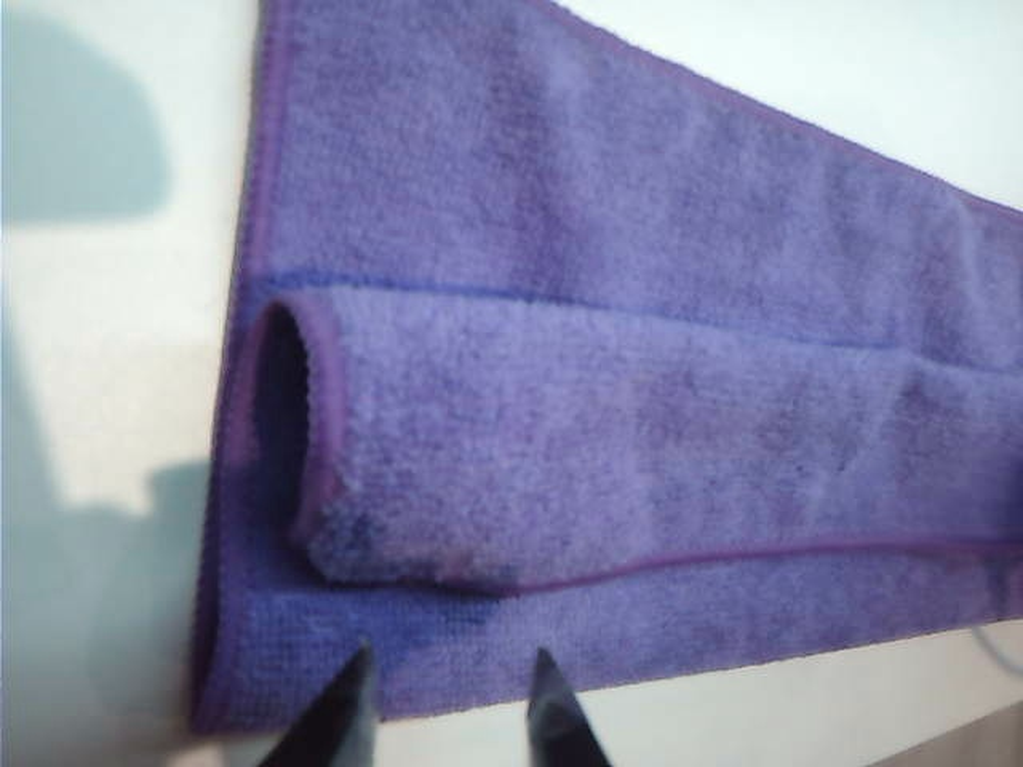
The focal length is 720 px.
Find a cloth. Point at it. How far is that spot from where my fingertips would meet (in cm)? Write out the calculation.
Where the fingertips would meet: at (454, 676), depth ≈ 9.5 cm
Cloth: at (624, 374), depth ≈ 15.2 cm
Ahead = object depth − fingertip depth = 15.2 − 9.5 = 5.7 cm
Right of the fingertips ≈ 3.0 cm
Down from the fingertips ≈ -4.0 cm
Total distance = √(ahead² + right² + down²) = √(5.7² + 3.0² + (-4.0)²) = 7.6 cm
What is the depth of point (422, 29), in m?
0.140
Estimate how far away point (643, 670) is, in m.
0.186
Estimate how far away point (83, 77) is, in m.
0.113
